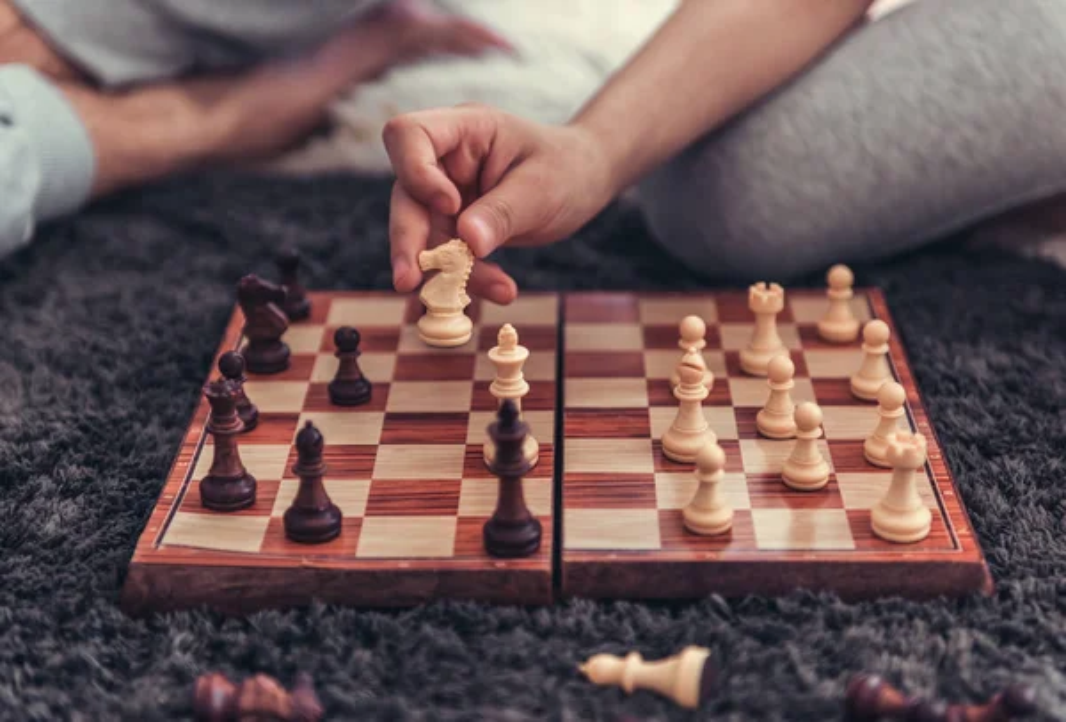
<question>the depth at the folding wooden chess board at pixel (571, 482)?</question>
<answer>818 mm.</answer>
<question>Give me the depth of the fallen chess piece at pixel (660, 674).</question>
<answer>709 mm.</answer>
<question>What's the depth of pixel (994, 310) in this frame?</question>
<answer>1003 mm.</answer>
<question>What's the camera's distance to pixel (372, 450)?</question>
<answer>848 mm.</answer>
<question>Depth estimate for pixel (803, 235), please.</question>
<answer>1019 mm.</answer>
<question>How far is pixel (848, 210) from me, looking through this camera?</question>
<answer>1013 mm.</answer>
